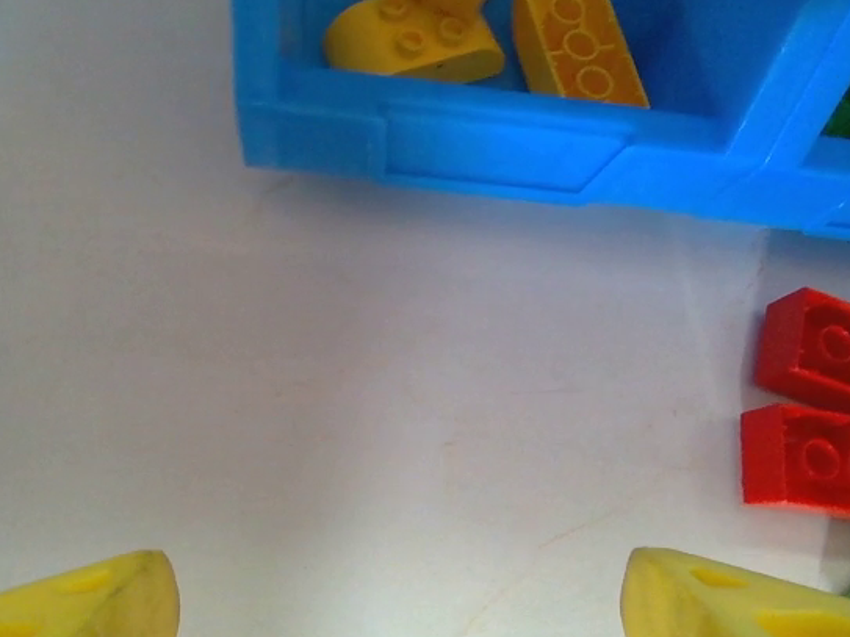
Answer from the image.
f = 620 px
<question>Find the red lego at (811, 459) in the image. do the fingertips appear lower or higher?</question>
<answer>lower</answer>
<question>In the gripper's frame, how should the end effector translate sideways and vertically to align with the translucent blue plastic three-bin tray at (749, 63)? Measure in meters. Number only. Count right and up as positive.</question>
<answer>[0.096, 0.071]</answer>
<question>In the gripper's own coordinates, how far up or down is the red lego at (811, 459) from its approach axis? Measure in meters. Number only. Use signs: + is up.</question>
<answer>-0.042</answer>
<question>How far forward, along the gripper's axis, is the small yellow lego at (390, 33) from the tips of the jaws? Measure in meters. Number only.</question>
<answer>0.172</answer>
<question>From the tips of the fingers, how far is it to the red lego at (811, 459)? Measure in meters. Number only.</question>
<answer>0.166</answer>
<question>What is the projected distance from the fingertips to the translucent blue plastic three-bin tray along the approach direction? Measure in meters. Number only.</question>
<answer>0.116</answer>
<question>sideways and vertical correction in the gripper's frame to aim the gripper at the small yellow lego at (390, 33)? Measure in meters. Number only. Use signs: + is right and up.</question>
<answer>[-0.002, 0.080]</answer>
